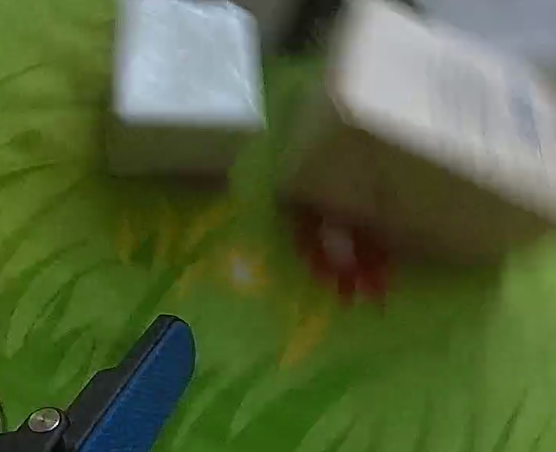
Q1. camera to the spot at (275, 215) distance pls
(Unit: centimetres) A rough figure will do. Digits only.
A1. 16

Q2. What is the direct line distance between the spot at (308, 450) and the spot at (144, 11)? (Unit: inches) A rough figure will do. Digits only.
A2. 5

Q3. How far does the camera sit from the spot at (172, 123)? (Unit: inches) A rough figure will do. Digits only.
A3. 5

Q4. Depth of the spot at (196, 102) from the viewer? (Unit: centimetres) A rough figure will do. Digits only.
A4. 12

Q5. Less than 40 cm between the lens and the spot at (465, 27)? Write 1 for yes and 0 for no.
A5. 1

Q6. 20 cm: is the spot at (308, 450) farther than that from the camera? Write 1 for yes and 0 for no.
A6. 0

